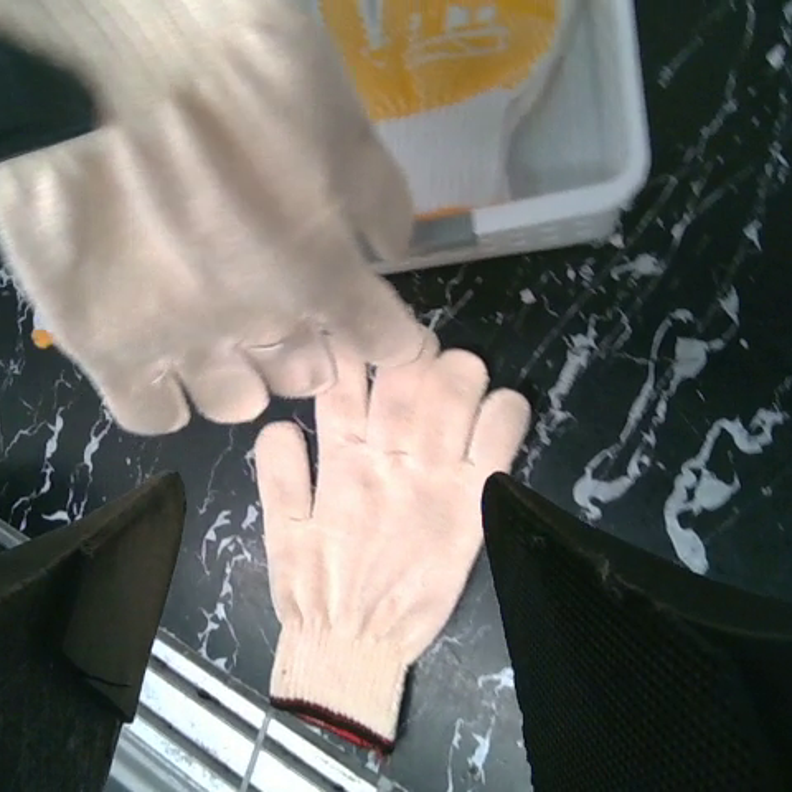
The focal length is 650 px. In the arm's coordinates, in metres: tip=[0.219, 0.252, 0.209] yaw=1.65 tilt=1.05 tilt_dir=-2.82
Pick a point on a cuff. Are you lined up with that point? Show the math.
Cuff: pixel (345, 680)
Where the gripper would land if lowered straight down: (486, 491)
Gap right in the picture ≈ -0.075 m
Gap up in the picture ≈ -0.098 m
Picture right, in the arm's axes = (cos(yaw), sin(yaw)) = (cos(1.65), sin(1.65)) = (-0.079, 0.997)
Picture up, in the arm's axes = (-sin(yaw), cos(yaw)) = (-0.997, -0.079)
Move = gap right × picture right + gap up × picture up = -0.075 × (-0.079, 0.997) + (-0.098) × (-0.997, -0.079) = (0.104, -0.067) m
New position = tip + move = (0.219, 0.252) + (0.104, -0.067) = (0.323, 0.185) m
Distance to move = √(0.104² + (-0.067)²) = 0.124 m
Lined up (within 0.02 m)? 0.124 ≥ 0.02, so no
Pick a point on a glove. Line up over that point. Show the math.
Glove: pixel (370, 556)
Where the gripper would land if lowered straight down: (486, 491)
Gap right in the picture ≈ -0.061 m
Gap up in the picture ≈ -0.034 m
Picture right, in the arm's axes = (cos(yaw), sin(yaw)) = (cos(1.65), sin(1.65)) = (-0.079, 0.997)
Picture up, in the arm's axes = (-sin(yaw), cos(yaw)) = (-0.997, -0.079)
Move = gap right × picture right + gap up × picture up = -0.061 × (-0.079, 0.997) + (-0.034) × (-0.997, -0.079) = (0.039, -0.058) m
New position = tip + move = (0.219, 0.252) + (0.039, -0.058) = (0.258, 0.194) m
Distance to move = √(0.039² + (-0.058)²) = 0.070 m
Already lined up (within 0.02 m)? 0.070 ≥ 0.02, so no
